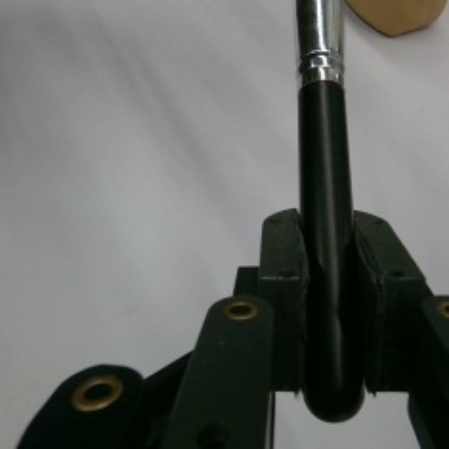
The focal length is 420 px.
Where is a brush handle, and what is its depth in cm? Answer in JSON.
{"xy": [325, 209], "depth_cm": 8.3}
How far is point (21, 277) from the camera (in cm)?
18.6
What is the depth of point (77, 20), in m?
0.29
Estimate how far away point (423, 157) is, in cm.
25.3
